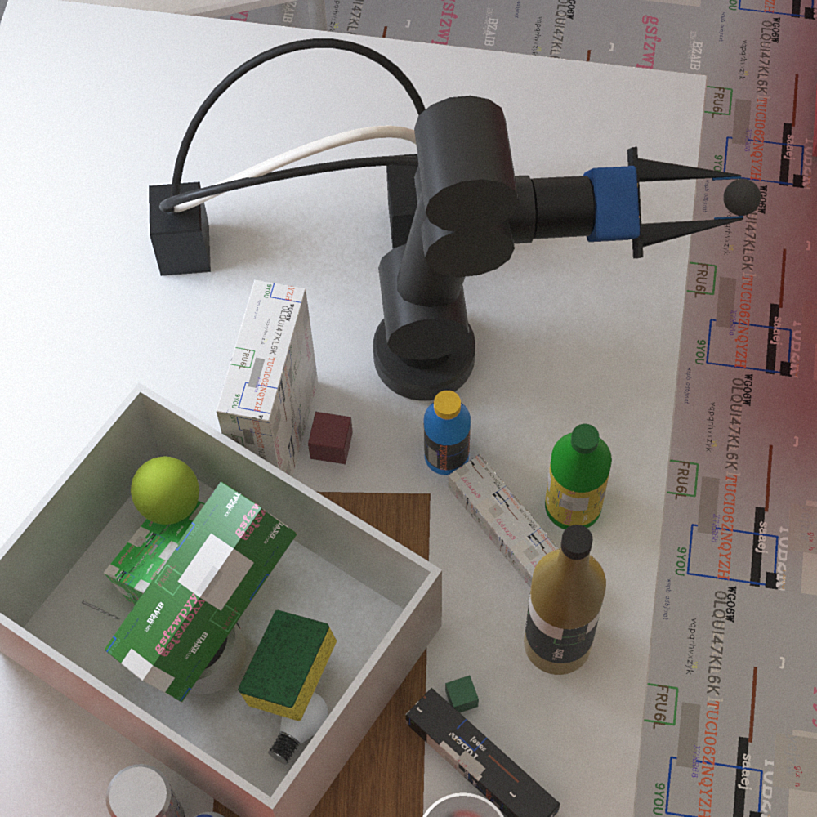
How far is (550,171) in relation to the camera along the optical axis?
7.231 feet

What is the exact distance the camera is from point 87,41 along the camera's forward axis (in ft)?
7.583

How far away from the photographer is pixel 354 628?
1.922 meters

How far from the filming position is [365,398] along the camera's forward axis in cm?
205.8

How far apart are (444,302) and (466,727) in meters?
0.466

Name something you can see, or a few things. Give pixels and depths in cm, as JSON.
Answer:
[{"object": "cube", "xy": [462, 694], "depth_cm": 185.9}]

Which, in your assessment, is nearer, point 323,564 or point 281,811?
point 281,811

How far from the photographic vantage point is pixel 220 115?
2252 mm

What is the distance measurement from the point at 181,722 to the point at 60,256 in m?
0.636

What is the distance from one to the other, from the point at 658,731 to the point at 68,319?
112.8cm

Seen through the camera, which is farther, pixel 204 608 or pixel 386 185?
pixel 386 185

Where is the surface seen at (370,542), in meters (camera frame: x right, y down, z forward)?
(-0.040, 0.142, 1.813)

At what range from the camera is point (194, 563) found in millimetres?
1765

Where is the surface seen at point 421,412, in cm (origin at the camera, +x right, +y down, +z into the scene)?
(1.6, 0.5, 204.8)

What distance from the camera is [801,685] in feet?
8.693

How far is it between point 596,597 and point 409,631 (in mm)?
204

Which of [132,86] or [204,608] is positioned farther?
[132,86]

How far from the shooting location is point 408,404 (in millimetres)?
2053
